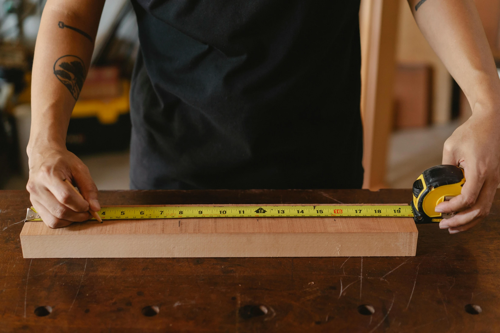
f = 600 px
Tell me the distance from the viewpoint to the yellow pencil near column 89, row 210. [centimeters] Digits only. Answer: 77.4
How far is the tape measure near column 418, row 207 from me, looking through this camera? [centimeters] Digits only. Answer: 76.9
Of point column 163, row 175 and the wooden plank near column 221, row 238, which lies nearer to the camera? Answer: wooden plank near column 221, row 238
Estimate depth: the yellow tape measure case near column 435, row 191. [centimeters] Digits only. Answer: 74.6
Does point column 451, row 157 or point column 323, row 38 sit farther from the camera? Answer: point column 323, row 38
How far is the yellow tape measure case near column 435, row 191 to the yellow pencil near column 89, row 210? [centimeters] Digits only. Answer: 43.9
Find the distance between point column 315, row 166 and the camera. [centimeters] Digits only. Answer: 97.3
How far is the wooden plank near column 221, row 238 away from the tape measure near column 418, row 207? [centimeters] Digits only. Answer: 25.4
